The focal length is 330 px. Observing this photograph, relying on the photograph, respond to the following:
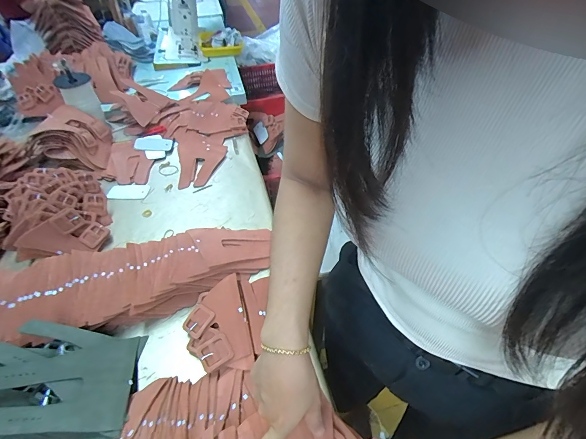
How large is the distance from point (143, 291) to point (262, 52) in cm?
163.6

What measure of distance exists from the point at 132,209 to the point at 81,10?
971 mm

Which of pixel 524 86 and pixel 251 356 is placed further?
pixel 251 356

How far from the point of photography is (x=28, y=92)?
107.3 centimetres

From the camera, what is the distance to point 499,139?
0.17m

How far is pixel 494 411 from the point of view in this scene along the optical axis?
1.131 ft

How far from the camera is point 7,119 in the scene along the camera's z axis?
1087mm

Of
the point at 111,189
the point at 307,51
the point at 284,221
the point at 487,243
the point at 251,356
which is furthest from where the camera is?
the point at 111,189

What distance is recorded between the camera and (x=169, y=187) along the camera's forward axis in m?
0.85

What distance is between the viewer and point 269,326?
0.35m

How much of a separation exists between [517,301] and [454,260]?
0.130 feet

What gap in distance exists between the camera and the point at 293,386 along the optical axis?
336 millimetres

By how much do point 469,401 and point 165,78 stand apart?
1.35 m

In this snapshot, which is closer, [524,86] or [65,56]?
[524,86]

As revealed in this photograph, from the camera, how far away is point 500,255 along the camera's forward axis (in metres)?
0.19

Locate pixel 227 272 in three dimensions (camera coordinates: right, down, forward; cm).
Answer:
(-12.6, 10.2, 62.9)

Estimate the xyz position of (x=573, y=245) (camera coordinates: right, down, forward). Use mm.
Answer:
(136, 13, 159)

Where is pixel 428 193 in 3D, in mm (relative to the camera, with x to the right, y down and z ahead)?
(84, -16, 203)

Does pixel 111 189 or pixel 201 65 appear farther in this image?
pixel 201 65

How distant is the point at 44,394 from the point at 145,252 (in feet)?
0.89

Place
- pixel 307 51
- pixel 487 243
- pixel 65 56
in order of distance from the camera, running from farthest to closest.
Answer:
1. pixel 65 56
2. pixel 307 51
3. pixel 487 243

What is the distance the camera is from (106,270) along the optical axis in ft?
1.98

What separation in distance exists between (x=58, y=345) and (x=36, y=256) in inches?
11.68
